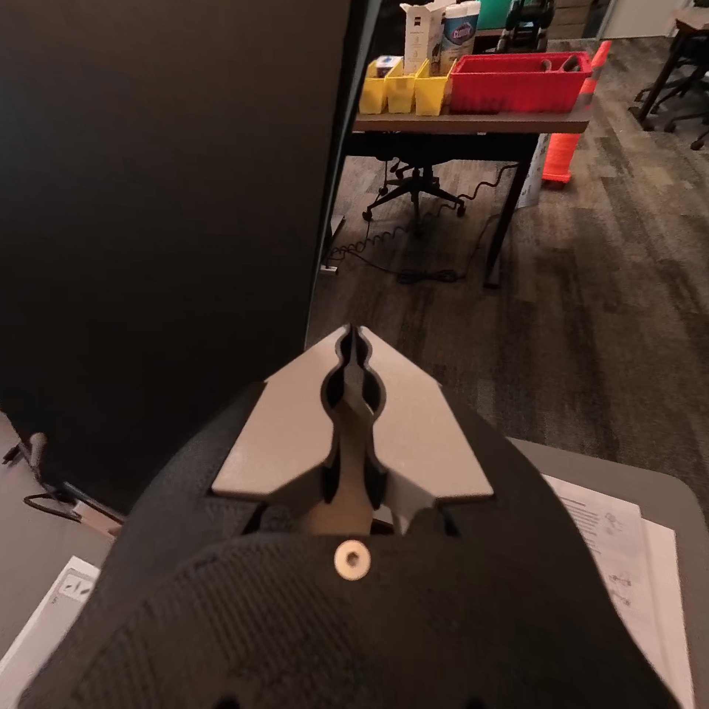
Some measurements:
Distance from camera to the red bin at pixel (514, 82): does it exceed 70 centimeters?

Yep

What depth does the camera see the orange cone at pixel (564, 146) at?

It's 203.5 centimeters away.

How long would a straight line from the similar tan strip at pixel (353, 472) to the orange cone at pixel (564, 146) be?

Estimated: 280.1 centimeters.

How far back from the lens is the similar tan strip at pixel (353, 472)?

The depth is 13.9 centimeters.

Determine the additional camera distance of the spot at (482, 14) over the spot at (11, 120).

It's 226.0 centimeters farther away.

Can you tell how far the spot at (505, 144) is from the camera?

108.9 centimeters, roughly.

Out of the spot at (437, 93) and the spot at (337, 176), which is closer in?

Going with the spot at (337, 176).

